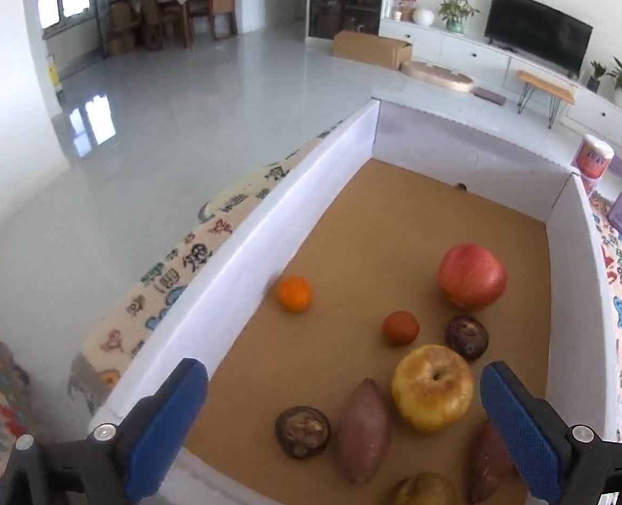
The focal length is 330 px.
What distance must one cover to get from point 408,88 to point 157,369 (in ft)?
8.123

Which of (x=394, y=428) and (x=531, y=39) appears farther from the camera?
(x=531, y=39)

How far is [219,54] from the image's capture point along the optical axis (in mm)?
2805

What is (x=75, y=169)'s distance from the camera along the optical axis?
1.520 m

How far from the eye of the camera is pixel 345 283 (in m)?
0.327

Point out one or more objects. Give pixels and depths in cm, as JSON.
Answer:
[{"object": "tangerine", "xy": [294, 294], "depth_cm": 29.4}, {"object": "red apple", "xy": [472, 277], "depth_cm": 27.1}, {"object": "brownish pear", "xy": [422, 500], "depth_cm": 15.8}, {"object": "white box", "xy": [239, 257], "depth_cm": 23.3}, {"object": "yellow apple", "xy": [432, 387], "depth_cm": 20.6}, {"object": "small rust-orange fruit", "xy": [399, 327], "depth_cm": 26.4}]

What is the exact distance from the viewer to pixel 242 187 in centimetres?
43.8

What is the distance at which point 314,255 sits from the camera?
1.147 feet

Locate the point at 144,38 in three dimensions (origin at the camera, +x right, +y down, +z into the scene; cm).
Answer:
(-227.3, -283.1, 331.0)

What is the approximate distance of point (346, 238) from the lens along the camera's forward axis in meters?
0.368

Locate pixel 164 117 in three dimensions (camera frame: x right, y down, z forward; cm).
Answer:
(-97.0, -88.4, 188.6)

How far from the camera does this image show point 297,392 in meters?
0.253

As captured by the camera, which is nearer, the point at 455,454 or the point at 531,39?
the point at 455,454

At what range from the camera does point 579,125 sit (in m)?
1.868

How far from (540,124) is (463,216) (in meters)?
2.352

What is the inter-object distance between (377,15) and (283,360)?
10.444 ft

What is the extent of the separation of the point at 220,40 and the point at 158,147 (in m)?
2.579
